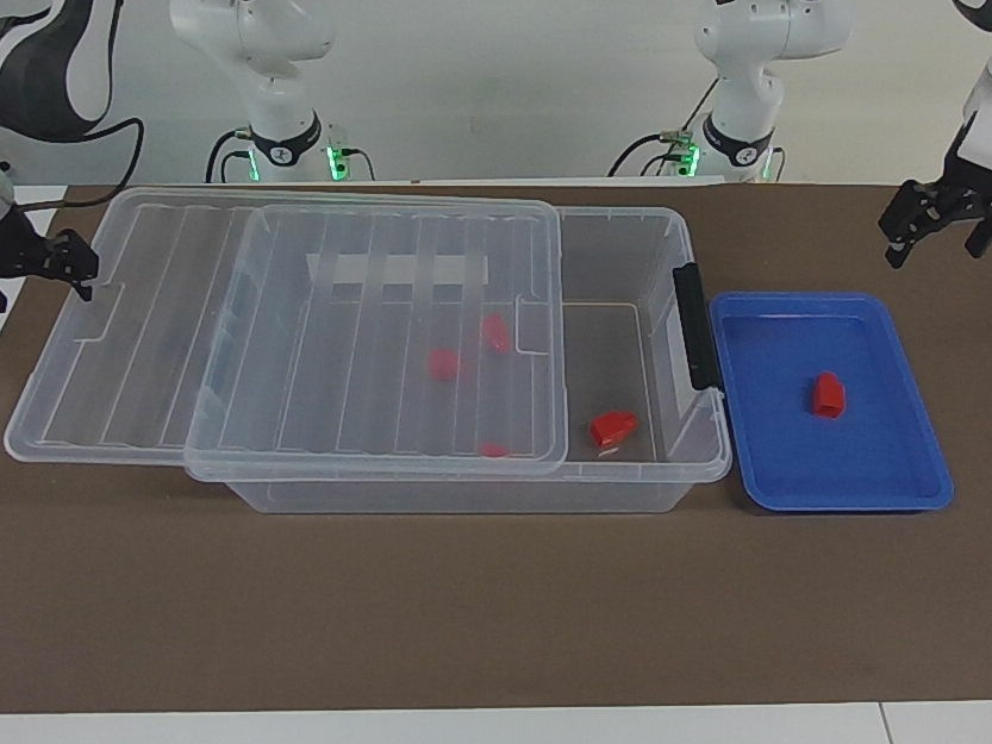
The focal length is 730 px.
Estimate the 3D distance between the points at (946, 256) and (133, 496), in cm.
123.8
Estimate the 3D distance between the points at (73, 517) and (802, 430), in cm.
93.7
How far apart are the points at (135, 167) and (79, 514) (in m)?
1.33
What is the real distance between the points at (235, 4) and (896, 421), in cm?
111.3
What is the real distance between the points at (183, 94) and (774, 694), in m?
1.78
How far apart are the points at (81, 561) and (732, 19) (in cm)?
115.0
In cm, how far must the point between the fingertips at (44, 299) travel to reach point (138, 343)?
13.4
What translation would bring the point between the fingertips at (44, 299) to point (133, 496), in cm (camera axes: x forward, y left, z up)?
5.8, -7.5, -24.6
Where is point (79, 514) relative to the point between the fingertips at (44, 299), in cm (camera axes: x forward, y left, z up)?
4.1, -1.6, -26.4
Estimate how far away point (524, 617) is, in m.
0.84
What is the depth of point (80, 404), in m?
0.78
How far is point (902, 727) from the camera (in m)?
0.78
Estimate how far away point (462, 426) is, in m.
0.78
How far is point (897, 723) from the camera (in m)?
0.78
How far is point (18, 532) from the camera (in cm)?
88.4
